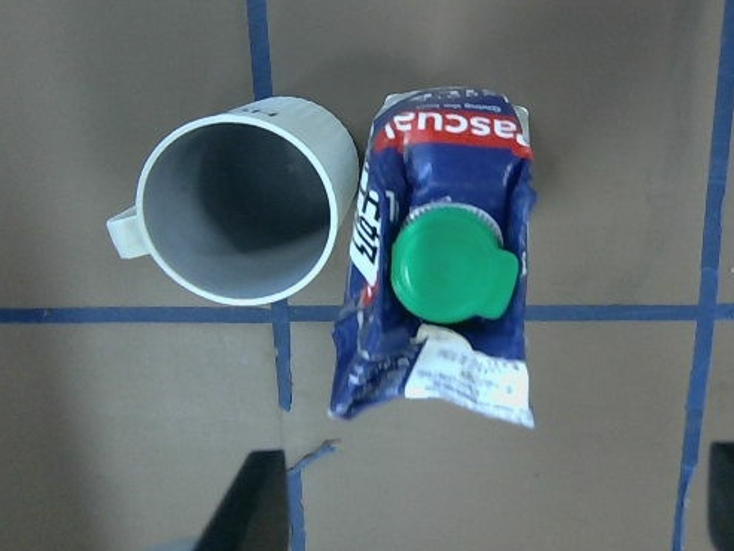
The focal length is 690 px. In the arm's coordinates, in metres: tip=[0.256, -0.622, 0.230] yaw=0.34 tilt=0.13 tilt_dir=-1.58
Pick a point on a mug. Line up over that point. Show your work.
Mug: pixel (246, 192)
Where the gripper would land: (491, 409)
Gap right in the image ≈ -0.130 m
Gap up in the image ≈ 0.024 m
Image right, in the arm's axes = (cos(yaw), sin(yaw)) = (cos(0.34), sin(0.34)) = (0.943, 0.333)
Image up, in the arm's axes = (-sin(yaw), cos(yaw)) = (-0.333, 0.943)
Move = gap right × image right + gap up × image up = -0.130 × (0.943, 0.333) + 0.024 × (-0.333, 0.943) = (-0.131, -0.021) m
Goal = tip + move = (0.256, -0.622) + (-0.131, -0.021) = (0.125, -0.643) m
Distance to move = √((-0.131)² + (-0.021)²) = 0.133 m
Lined up before the move (within 0.02 m)? 0.133 ≥ 0.02, so no
